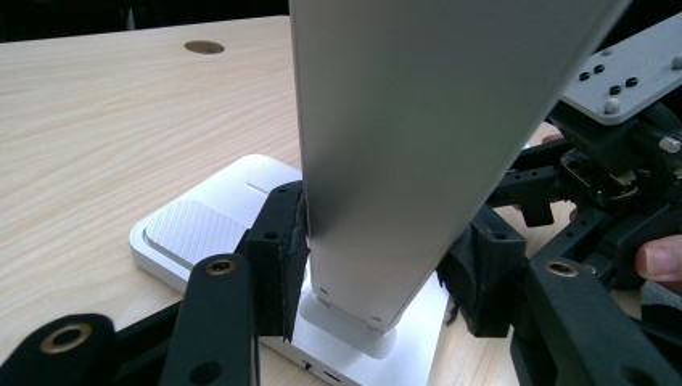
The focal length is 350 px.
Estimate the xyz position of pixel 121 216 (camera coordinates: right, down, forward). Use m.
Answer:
(-0.136, 0.014, 0.215)

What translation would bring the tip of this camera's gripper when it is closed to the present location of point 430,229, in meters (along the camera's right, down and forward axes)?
(0.009, 0.000, -0.039)

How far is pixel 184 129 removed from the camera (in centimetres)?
30.0

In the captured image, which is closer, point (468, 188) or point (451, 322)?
point (468, 188)

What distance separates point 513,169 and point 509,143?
0.205 meters

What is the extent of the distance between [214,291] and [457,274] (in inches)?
2.17

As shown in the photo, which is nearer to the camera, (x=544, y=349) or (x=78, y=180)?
(x=544, y=349)

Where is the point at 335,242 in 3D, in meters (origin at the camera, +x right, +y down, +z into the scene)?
(-0.002, 0.014, 0.097)

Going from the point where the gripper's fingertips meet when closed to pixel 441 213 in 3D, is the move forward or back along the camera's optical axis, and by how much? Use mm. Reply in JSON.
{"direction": "back", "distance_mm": 45}

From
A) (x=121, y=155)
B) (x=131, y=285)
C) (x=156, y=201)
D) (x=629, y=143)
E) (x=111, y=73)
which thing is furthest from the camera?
(x=111, y=73)

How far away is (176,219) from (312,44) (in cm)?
17.2

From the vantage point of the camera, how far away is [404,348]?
0.167 meters

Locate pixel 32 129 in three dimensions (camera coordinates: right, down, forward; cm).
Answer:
(-23.4, -4.8, 26.3)

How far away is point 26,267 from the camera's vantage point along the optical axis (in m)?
0.179

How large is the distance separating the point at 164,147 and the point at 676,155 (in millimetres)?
309

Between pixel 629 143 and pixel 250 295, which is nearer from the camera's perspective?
pixel 250 295

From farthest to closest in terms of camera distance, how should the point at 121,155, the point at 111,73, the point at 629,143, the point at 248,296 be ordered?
1. the point at 111,73
2. the point at 121,155
3. the point at 629,143
4. the point at 248,296

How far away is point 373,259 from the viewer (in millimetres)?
94

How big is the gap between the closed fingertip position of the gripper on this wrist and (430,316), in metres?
0.098

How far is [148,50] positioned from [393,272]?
44.4 centimetres

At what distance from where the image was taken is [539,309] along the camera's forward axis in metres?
0.064

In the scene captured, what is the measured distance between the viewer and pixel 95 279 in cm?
18.1

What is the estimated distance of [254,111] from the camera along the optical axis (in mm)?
346

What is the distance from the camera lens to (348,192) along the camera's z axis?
7.8cm

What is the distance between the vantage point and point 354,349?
0.531 ft

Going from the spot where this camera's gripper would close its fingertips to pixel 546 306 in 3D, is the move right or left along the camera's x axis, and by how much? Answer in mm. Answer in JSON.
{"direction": "right", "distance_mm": 27}

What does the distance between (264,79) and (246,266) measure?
1.231 feet
